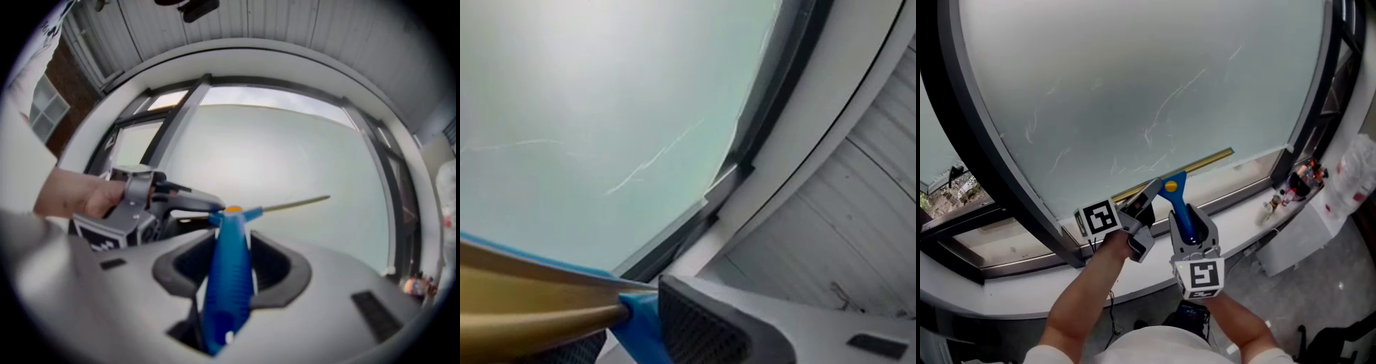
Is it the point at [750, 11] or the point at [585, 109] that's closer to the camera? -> The point at [585, 109] is closer to the camera.
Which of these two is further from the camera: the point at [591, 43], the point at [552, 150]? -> I think the point at [552, 150].
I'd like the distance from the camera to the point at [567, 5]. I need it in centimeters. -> The point at [567, 5] sits about 18.9 centimeters away.
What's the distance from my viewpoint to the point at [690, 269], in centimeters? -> 221.5 centimeters, roughly.
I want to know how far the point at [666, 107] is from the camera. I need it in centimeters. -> About 50.3 centimeters from the camera.
